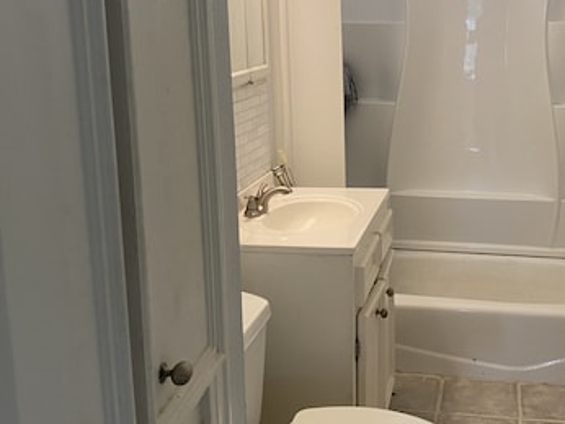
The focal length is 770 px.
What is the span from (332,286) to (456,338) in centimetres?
108

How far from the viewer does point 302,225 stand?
2519mm

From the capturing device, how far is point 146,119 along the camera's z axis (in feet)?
2.77

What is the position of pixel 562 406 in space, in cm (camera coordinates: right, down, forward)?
(102, 72, 278)

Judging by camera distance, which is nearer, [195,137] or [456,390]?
[195,137]

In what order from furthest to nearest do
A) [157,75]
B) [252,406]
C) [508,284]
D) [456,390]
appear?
[508,284] > [456,390] > [252,406] > [157,75]

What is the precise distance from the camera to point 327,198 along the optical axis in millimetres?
2595

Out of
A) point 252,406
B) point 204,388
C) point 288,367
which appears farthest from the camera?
point 288,367

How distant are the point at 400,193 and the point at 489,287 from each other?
628mm

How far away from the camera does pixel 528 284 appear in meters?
3.47

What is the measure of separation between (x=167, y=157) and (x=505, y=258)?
2.92 meters

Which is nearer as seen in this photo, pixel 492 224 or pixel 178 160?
pixel 178 160

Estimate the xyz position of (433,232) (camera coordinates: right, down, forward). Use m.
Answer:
(0.74, 0.10, 3.75)

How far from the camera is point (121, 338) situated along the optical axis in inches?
30.7

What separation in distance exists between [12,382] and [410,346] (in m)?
2.60

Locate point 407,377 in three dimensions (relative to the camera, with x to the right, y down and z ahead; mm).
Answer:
(494, 651, 3047)

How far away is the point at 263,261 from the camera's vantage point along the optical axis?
2.15 metres

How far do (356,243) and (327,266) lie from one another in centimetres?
10

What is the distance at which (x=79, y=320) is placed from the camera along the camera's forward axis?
0.72m

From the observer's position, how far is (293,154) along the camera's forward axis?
2997mm

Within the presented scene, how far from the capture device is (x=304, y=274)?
2.13m

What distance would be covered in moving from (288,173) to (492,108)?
49.6 inches
